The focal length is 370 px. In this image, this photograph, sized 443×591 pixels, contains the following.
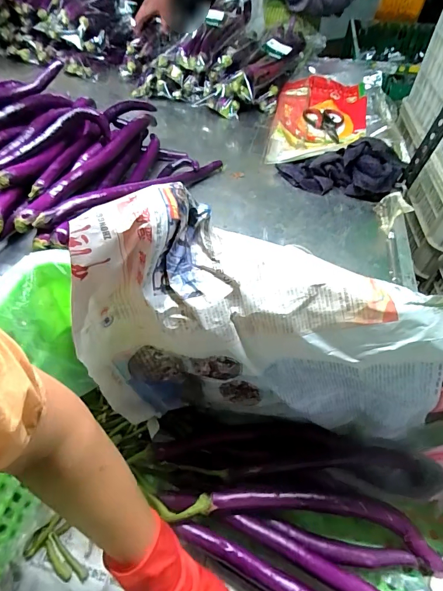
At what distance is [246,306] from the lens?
37.3 cm

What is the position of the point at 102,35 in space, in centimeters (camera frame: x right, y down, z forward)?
(-37.2, -81.1, 114.6)

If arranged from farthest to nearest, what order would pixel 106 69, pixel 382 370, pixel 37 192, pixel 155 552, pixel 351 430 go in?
pixel 106 69 > pixel 37 192 > pixel 351 430 > pixel 382 370 > pixel 155 552

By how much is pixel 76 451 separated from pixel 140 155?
0.623 m

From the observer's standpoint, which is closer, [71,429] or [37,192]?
[71,429]

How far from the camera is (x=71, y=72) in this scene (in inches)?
41.68

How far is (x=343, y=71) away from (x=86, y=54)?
0.746m

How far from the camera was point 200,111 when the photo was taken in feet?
3.048

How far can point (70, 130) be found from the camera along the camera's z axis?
2.228ft

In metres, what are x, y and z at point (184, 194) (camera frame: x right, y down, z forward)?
(-0.039, -0.105, 0.381)

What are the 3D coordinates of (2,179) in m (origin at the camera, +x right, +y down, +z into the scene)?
(-0.332, -0.176, 0.555)

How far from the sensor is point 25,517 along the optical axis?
0.478 meters

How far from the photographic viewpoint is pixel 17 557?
45.3cm

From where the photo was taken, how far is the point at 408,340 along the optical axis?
366 millimetres

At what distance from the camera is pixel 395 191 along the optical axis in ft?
2.225

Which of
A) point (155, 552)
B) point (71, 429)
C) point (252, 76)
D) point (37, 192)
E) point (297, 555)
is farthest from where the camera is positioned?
point (252, 76)

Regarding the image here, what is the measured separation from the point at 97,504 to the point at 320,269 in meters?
0.307

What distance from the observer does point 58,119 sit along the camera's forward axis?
630 millimetres

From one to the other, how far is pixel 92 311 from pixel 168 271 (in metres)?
0.088

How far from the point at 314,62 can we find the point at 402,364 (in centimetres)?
103.0

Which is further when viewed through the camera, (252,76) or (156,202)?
(252,76)

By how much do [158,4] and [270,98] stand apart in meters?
0.620

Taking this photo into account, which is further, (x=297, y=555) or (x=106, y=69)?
(x=106, y=69)
